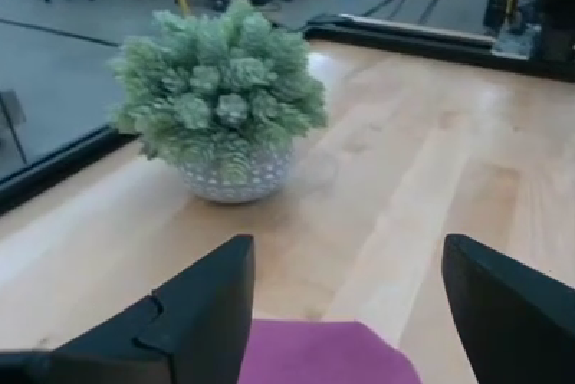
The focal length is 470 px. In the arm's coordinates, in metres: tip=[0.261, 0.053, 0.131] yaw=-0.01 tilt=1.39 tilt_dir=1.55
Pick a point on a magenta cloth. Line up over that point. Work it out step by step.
Magenta cloth: at (328, 381)
Where the gripper would land: below the picture
Gap right in the picture ≈ 0.001 m
Gap up in the picture ≈ 0.044 m
Picture right, in the arm's axes = (cos(yaw), sin(yaw)) = (cos(-0.01), sin(-0.01)) = (1.000, -0.010)
Picture up, in the arm's axes = (-sin(yaw), cos(yaw)) = (0.010, 1.000)
Move = gap right × picture right + gap up × picture up = 0.001 × (1.000, -0.010) + 0.044 × (0.010, 1.000) = (0.001, 0.044) m
Target = tip + move = (0.261, 0.053) + (0.001, 0.044) = (0.262, 0.097) m
Distance to move = √(0.001² + 0.044²) = 0.044 m
Lined up before the move (within 0.02 m)? 0.044 ≥ 0.02, so no
